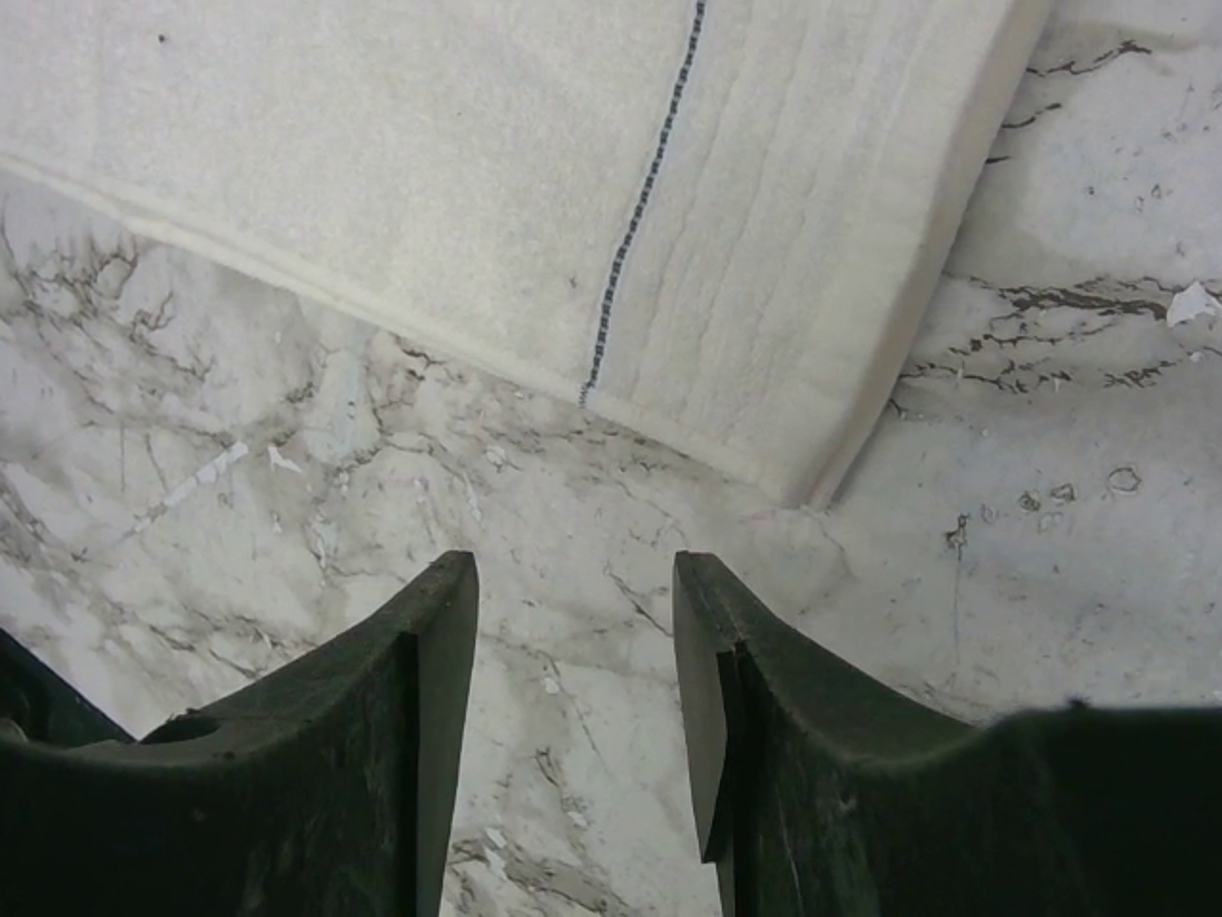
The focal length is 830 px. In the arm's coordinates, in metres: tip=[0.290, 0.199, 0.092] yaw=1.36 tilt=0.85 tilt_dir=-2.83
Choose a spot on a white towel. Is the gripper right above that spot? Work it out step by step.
White towel: at (629, 195)
Where the gripper would land: (736, 489)
Error right in the picture ≈ -0.030 m
Error up in the picture ≈ 0.076 m
Picture right, in the arm's axes = (cos(yaw), sin(yaw)) = (cos(1.36), sin(1.36)) = (0.209, 0.978)
Picture up, in the arm's axes = (-sin(yaw), cos(yaw)) = (-0.978, 0.209)
Move = error right × picture right + error up × picture up = -0.030 × (0.209, 0.978) + 0.076 × (-0.978, 0.209) = (-0.081, -0.013) m
New position = tip + move = (0.290, 0.199) + (-0.081, -0.013) = (0.209, 0.186) m
Length of the move = √((-0.081)² + (-0.013)²) = 0.082 m
Lined up (within 0.02 m)? 0.082 ≥ 0.02, so no
